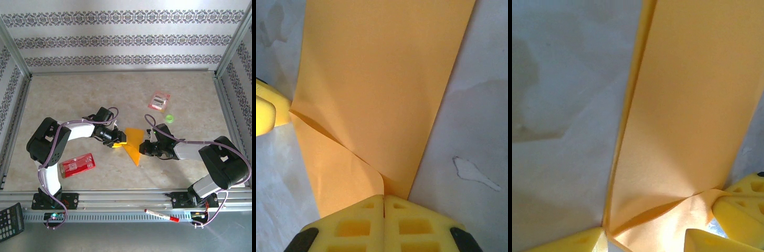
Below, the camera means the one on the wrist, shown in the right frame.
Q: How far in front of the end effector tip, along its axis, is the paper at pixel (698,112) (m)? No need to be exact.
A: It's 0.03 meters.
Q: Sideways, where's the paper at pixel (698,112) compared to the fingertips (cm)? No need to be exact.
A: For the paper at pixel (698,112): 2 centimeters right.
